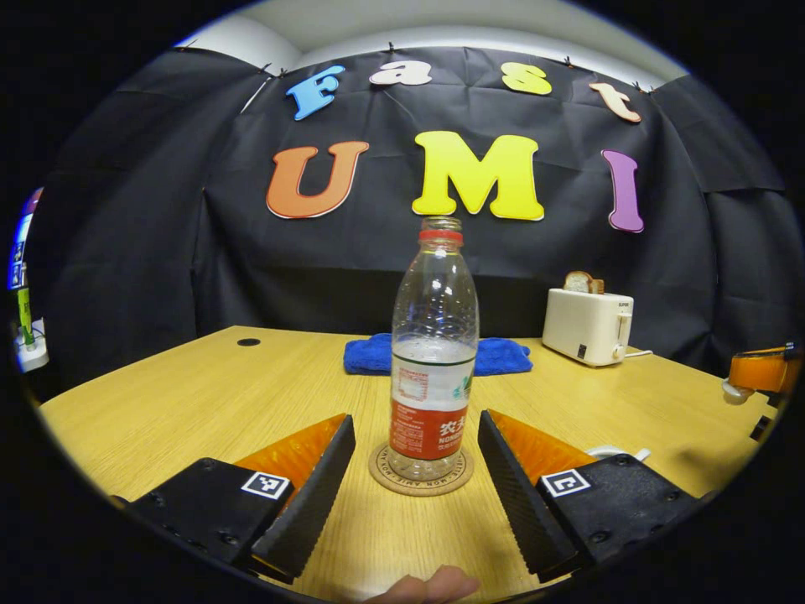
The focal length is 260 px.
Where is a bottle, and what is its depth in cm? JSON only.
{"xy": [435, 309], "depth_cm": 15.2}
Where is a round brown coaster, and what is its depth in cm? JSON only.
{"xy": [409, 487], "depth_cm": 15.1}
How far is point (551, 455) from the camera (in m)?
0.089
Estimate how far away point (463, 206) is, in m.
0.589
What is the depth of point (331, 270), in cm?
59.8
